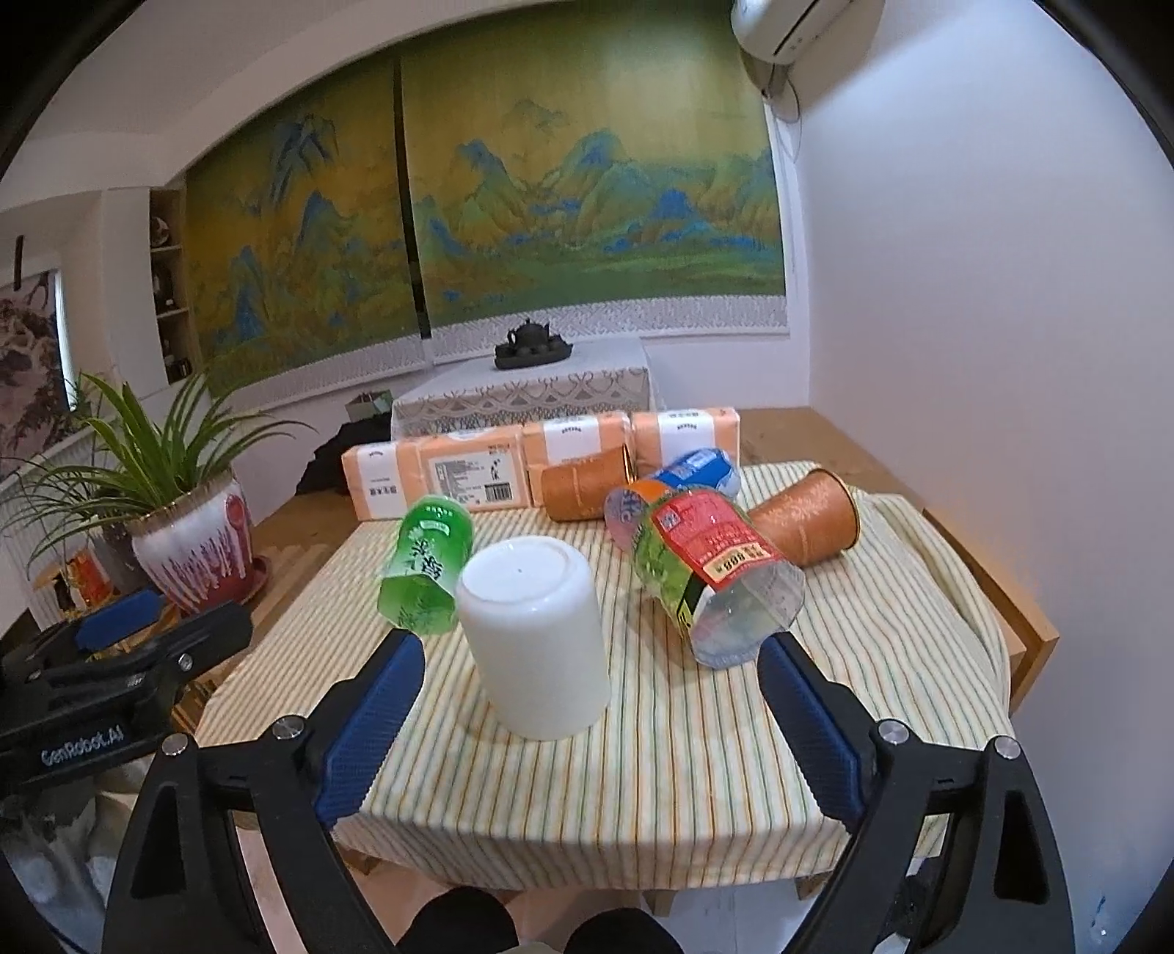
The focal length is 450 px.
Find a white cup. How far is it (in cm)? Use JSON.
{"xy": [527, 604], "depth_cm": 20.0}
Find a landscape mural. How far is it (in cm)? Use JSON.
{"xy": [588, 150], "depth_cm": 136.0}
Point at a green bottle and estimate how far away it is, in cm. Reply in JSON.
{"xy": [434, 548], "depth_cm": 32.7}
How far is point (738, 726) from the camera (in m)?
0.226
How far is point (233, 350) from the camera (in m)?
1.766
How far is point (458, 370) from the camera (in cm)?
153.3
